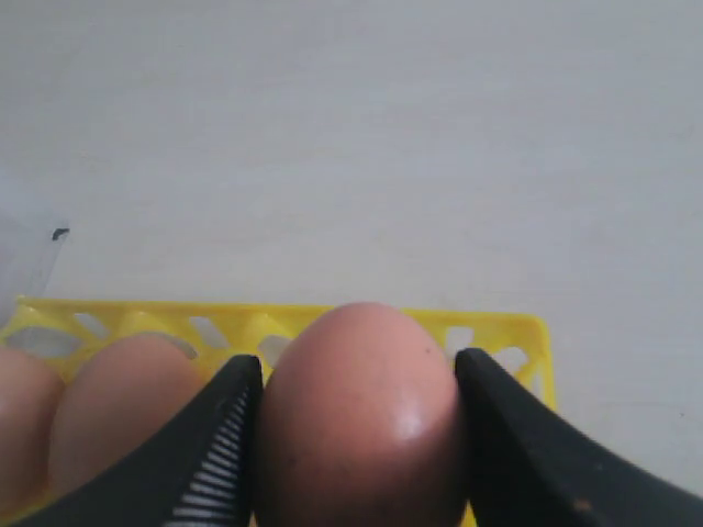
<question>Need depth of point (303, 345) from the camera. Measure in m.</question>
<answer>About 0.101 m.</answer>
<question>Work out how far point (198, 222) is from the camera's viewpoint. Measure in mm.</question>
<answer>It's about 255 mm away.</answer>
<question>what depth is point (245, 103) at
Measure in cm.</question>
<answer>It's about 28.5 cm away.</answer>
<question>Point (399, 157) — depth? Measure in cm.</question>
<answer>Estimated at 25.6 cm.</answer>
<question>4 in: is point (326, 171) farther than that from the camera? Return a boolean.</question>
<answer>true</answer>
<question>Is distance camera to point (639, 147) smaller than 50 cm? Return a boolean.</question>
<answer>true</answer>
